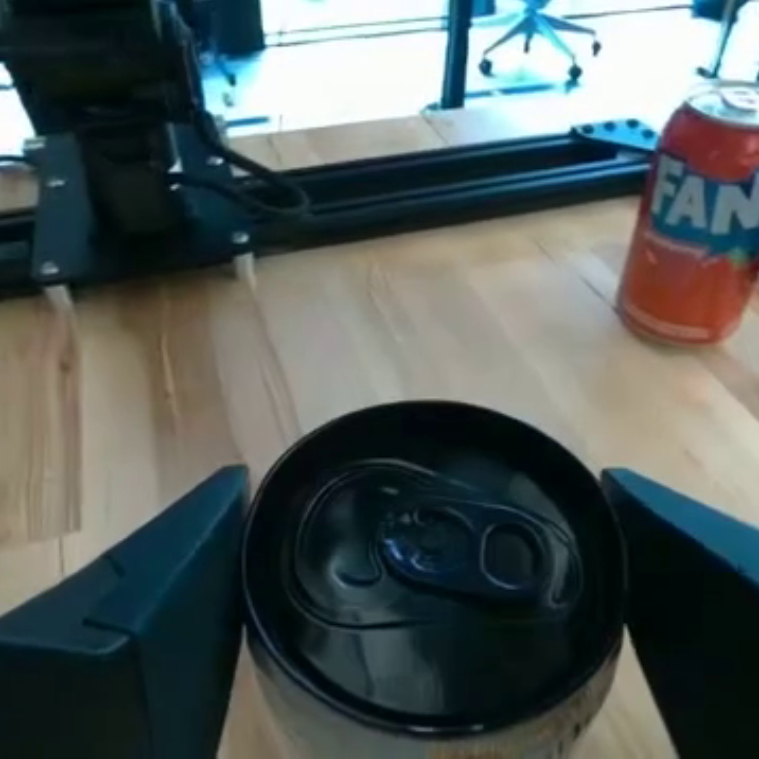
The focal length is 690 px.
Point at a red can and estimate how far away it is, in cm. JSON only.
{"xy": [730, 155], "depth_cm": 29.6}
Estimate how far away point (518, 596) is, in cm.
9.4
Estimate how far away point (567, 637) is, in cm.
9.1
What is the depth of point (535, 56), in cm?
323.9
